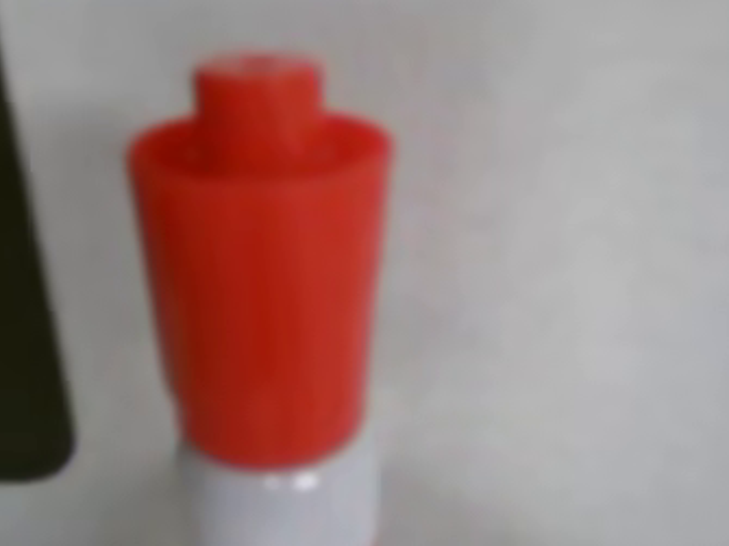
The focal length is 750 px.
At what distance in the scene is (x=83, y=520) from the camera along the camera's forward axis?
13.1 centimetres

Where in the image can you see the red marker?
[262, 381]

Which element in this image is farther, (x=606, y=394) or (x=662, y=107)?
(x=606, y=394)

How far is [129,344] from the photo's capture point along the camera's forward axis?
11.6 centimetres

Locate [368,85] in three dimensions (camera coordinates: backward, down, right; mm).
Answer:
(-97, -24, 1)

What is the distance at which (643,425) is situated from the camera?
0.13m

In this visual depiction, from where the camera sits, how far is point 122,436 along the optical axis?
124 millimetres

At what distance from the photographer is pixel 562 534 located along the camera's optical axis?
13.7 cm

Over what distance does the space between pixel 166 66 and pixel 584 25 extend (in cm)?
5.3

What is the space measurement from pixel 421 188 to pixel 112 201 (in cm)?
4.4

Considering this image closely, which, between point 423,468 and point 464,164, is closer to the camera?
point 464,164

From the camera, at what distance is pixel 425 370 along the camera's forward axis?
0.394 ft

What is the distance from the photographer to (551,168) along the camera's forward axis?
10.4 centimetres

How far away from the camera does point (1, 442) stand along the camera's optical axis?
118mm

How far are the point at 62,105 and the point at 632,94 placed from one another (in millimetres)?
75

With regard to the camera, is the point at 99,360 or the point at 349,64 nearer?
the point at 349,64

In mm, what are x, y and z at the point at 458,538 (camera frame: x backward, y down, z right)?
(-137, 46, 16)

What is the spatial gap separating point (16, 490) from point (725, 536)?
12.1cm
